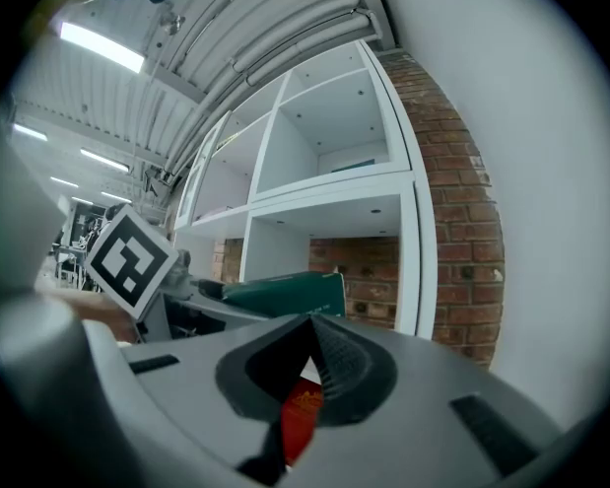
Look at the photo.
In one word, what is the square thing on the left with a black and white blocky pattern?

Marker

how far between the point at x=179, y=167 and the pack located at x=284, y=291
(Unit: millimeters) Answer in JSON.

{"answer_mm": 3035}

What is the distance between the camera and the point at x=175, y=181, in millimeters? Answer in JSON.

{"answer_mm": 2694}

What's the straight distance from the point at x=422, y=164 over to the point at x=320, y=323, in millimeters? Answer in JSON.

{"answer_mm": 205}

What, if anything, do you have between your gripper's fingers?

There is a red object showing between my gripper's fingers.

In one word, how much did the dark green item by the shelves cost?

Unknown

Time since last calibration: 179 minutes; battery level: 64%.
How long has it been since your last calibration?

It has been 179 minutes since my last calibration.

